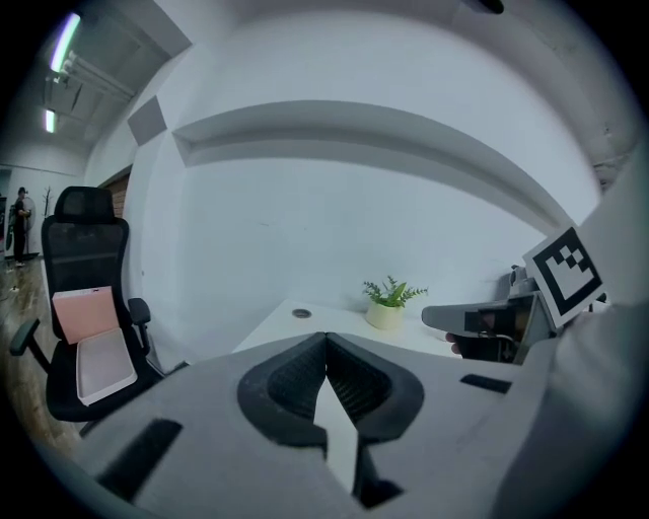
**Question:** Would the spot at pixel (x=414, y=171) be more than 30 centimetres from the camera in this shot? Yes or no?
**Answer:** Yes.

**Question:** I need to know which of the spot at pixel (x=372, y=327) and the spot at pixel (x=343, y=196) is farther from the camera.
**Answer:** The spot at pixel (x=343, y=196).

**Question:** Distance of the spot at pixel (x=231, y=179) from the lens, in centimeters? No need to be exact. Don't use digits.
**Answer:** Fifty-eight centimetres.

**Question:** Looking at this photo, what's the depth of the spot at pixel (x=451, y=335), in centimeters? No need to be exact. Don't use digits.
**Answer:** Thirteen centimetres.

